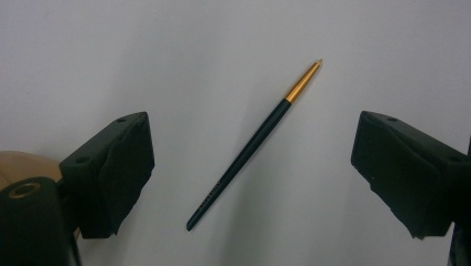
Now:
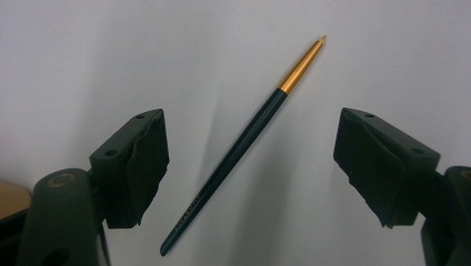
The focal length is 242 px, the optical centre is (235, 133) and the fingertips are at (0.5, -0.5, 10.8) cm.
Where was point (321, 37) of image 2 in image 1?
[318, 60]
